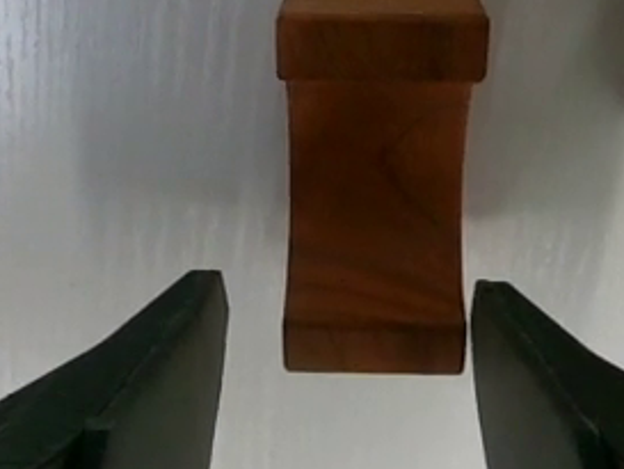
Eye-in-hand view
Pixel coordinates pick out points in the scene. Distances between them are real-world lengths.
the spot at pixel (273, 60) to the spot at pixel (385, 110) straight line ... 23mm
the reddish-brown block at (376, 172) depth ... 151mm
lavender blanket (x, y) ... No lavender blanket in this image
